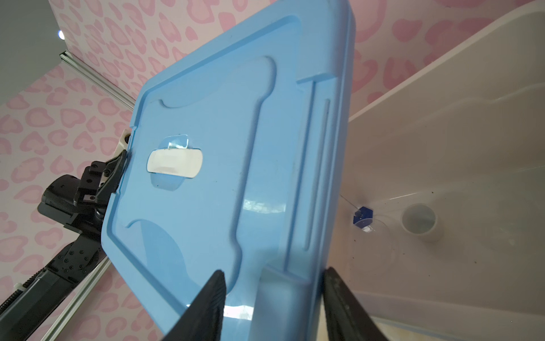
Q: Should the camera swing left or right to bring the blue-based cylinder at (363, 216) toward the centre of the view?
A: right
Q: Switching sharp focus from the blue-based cylinder at (363, 216) to the blue lid, should the focus distance move nearer or farther?
A: nearer
Q: If a divider were set up midway between the blue-based cylinder at (363, 216) and the blue lid, which compartment would the blue-based cylinder at (363, 216) end up in, from the camera's view: left or right?
A: right
Q: Would the blue lid lead if the blue-based cylinder at (363, 216) and the blue lid got reeled in toward the camera together?
A: yes
